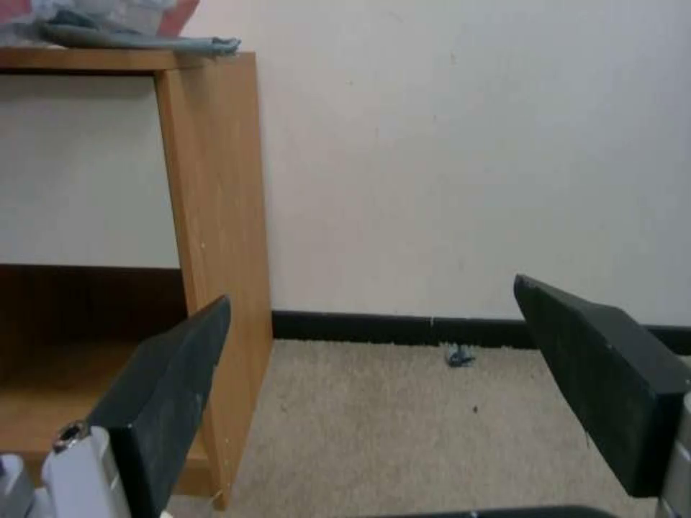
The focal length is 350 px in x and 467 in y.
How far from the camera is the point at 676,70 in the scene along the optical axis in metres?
0.611

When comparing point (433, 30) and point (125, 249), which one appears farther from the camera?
point (433, 30)

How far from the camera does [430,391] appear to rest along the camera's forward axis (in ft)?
2.255

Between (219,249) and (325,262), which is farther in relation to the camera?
(325,262)

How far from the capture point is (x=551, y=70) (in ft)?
2.016

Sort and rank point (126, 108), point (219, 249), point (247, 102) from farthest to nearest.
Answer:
point (247, 102)
point (219, 249)
point (126, 108)

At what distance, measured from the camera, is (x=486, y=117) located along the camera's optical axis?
64.3 cm

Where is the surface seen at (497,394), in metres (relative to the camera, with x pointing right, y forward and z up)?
(0.295, 0.684, -0.200)

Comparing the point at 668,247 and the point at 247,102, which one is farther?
the point at 668,247

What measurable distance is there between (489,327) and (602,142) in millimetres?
355

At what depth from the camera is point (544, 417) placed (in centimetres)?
63.9

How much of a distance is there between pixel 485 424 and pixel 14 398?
2.560ft

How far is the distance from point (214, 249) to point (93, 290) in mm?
486

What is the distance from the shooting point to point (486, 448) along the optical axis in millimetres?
587

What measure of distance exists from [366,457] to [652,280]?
691 millimetres

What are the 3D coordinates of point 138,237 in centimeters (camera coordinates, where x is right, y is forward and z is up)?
(-23.0, 37.8, 1.9)

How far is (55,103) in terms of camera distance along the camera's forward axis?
32.7cm

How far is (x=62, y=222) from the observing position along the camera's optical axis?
1.218 ft

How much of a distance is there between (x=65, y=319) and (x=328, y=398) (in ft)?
1.753

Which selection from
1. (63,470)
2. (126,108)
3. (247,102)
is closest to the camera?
(63,470)

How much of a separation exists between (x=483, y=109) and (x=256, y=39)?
16.48 inches

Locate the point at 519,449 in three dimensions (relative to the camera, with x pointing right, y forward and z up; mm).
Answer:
(291, 585, -242)

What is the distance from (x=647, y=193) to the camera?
0.685m
